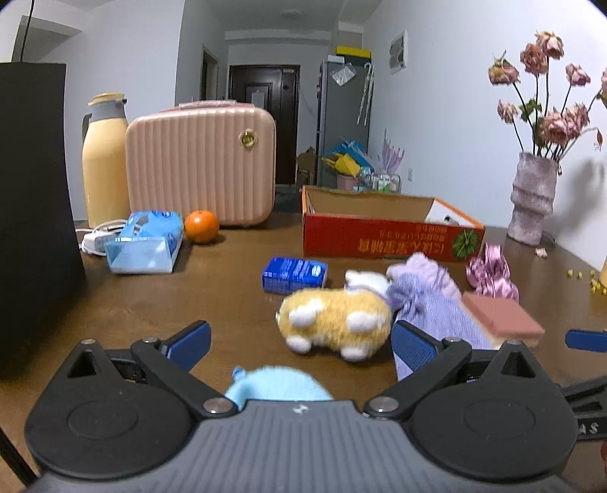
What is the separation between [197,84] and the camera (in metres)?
2.725

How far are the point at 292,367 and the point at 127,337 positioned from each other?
6.87 inches

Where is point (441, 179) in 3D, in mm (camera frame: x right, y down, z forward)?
(802, -424, 1453)

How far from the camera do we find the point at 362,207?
64.1 cm

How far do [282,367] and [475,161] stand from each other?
1327 mm

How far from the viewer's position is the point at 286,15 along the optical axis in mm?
2883

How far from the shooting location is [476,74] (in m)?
0.969

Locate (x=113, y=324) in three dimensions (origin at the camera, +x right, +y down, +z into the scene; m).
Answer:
(-0.212, 0.079, 0.261)

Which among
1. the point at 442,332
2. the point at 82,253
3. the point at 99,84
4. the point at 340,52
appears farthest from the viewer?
the point at 340,52

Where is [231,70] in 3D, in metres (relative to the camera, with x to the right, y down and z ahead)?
(-1.170, -3.033, 3.908)

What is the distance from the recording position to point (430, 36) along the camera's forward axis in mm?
1293

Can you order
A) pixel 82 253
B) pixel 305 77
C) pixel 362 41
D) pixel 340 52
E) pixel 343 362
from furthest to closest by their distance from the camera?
pixel 305 77
pixel 362 41
pixel 340 52
pixel 82 253
pixel 343 362

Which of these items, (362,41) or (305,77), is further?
(305,77)

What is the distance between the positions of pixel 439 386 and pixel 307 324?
0.173 metres

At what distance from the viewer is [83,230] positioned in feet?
1.670

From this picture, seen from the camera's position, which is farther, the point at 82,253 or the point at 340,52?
the point at 340,52

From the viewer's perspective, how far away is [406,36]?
64.54 inches

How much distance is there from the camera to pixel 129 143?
0.448 meters

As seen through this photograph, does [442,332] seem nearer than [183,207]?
Yes

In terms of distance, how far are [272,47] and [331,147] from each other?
251.5cm

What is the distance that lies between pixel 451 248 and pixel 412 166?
161.2cm

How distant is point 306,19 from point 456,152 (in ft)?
10.997

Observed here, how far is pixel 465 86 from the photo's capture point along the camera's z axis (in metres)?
1.085
